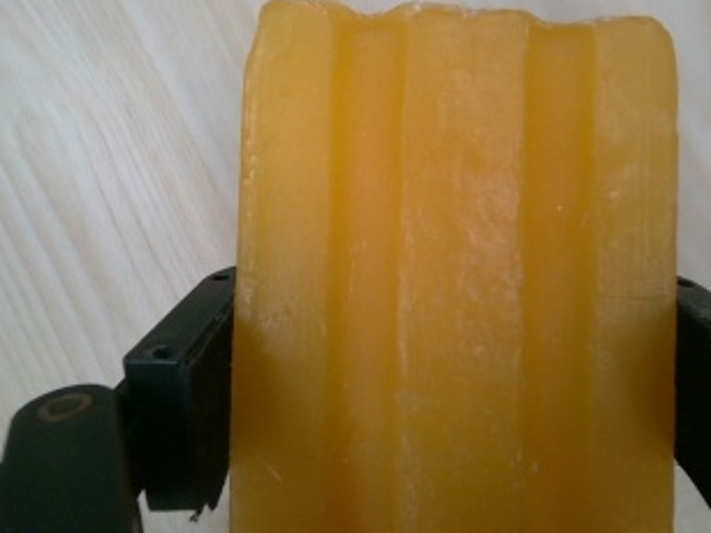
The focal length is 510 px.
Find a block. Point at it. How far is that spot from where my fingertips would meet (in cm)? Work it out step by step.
Where the fingertips would meet: pixel (432, 283), depth ≈ 11.2 cm
Block: pixel (459, 281), depth ≈ 7.4 cm
Ahead = object depth - fingertip depth = 7.4 - 11.2 = -3.8 cm
Right of the fingertips ≈ 0.1 cm
Down from the fingertips ≈ -0.3 cm
Straight-line distance = √(ahead² + right² + down²) = √((-3.8)² + 0.1² + (-0.3)²) = 3.8 cm
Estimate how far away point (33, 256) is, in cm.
13.0
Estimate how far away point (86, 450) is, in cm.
5.4
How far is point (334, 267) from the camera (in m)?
0.075
